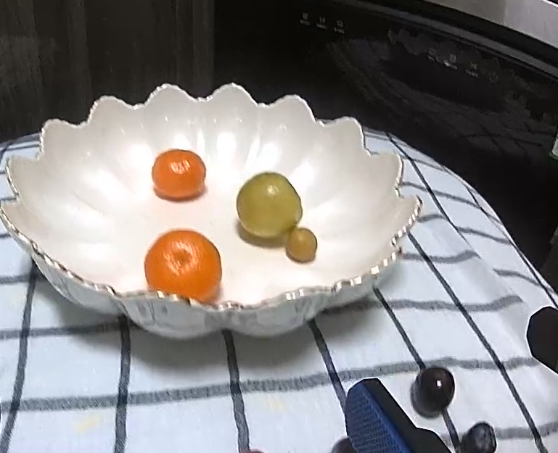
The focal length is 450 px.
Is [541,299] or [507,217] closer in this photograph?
[541,299]

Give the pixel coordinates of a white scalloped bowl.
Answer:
[70,215]

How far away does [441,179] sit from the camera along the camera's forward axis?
445mm

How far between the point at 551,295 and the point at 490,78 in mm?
280

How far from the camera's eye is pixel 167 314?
195 millimetres

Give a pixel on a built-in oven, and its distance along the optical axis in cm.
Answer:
[431,70], 52.6 cm

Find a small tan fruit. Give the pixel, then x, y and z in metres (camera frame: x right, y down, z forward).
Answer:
(301,245), at (0.016, 0.013, 0.309)

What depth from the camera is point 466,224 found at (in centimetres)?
38.9

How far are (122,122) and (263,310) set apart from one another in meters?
0.255

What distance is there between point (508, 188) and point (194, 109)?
40.3cm

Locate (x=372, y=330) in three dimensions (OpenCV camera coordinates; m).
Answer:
(0.063, 0.066, 0.281)

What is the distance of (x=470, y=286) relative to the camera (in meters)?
0.323

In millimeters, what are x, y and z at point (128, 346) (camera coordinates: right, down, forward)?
(-86, 70, 242)

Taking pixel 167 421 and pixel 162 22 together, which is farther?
pixel 162 22

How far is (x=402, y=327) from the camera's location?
285 millimetres

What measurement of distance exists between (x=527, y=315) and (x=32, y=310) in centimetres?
34.2

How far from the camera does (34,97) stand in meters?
0.517

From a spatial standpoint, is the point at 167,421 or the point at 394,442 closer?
the point at 394,442

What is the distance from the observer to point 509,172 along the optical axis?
1.701ft

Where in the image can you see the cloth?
(104, 417)

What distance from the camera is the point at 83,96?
1.921 ft

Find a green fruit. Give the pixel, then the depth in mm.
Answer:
(268, 206), 309 mm
